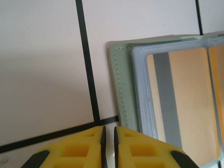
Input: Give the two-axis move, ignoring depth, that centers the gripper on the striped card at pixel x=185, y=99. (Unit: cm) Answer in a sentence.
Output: It needs 5.5 cm to the right and 0.5 cm up.
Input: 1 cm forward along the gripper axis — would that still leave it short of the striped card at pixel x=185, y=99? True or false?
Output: True
